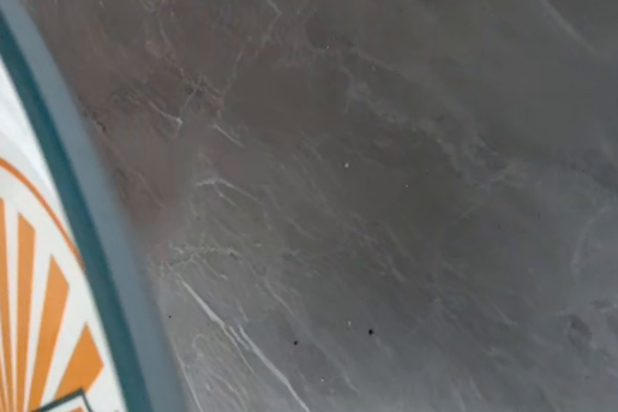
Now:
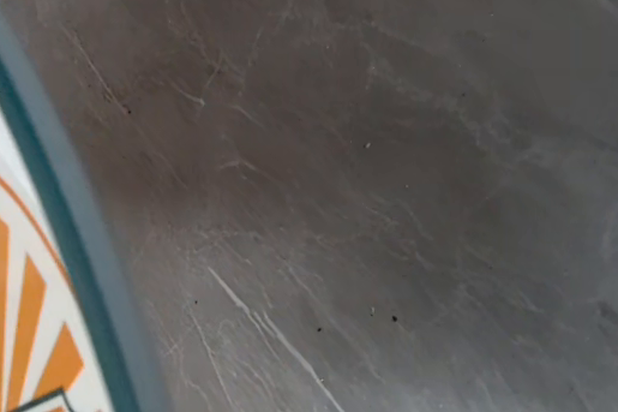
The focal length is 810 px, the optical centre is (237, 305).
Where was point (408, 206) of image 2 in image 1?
[385, 223]
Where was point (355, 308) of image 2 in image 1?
[332, 321]
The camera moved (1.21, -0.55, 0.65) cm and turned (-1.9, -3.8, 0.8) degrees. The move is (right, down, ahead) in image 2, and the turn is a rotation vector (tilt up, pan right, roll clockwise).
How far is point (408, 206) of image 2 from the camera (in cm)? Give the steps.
Same point in image 1: (385, 223)
Lens distortion: small
Without the rotation = (385, 223) rotated by (1.9, 3.8, -0.8) degrees = (441, 192)
Disparity in x = 441 - 408 = 33 px
Pixels from centre = 441 - 237 = 204 px
Depth = (focal length × move right - pixels from centre × move ahead) / disparity = (810 × 1.21 - 204 × 0.65) / 33 = (980.1 - 132.6) / 33 = 847.5 / 33 = 25.7 cm
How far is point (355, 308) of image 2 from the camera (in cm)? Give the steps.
Same point in image 1: (332, 321)
Lens distortion: small
Without the rotation = (332, 321) rotated by (1.9, 3.8, -0.8) degrees = (387, 292)
Disparity in x = 387 - 355 = 32 px
Pixels from centre = 387 - 237 = 150 px
Depth = (focal length × move right - pixels from centre × move ahead) / disparity = (810 × 1.21 - 150 × 0.65) / 32 = (980.1 - 97.5) / 32 = 882.6 / 32 = 27.6 cm
